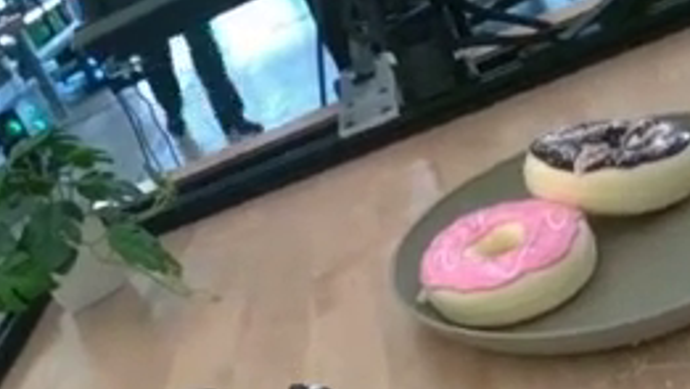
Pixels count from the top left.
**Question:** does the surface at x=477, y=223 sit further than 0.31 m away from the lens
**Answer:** yes

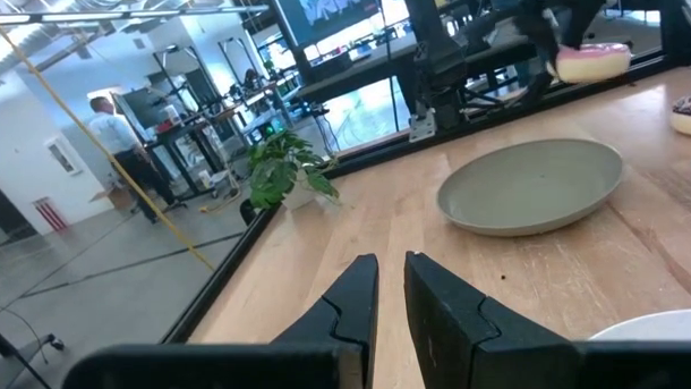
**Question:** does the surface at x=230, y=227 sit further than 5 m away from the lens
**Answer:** no

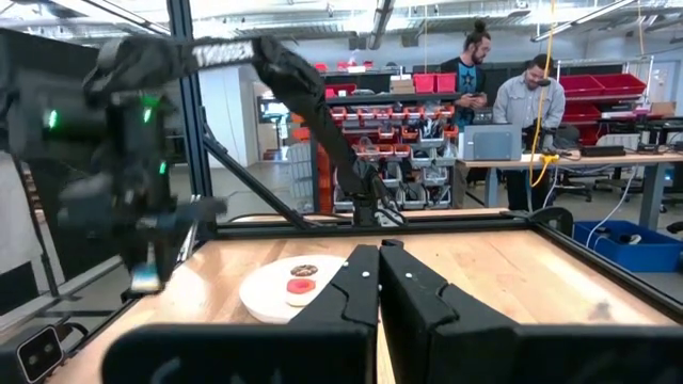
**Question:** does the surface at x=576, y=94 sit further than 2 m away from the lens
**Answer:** yes

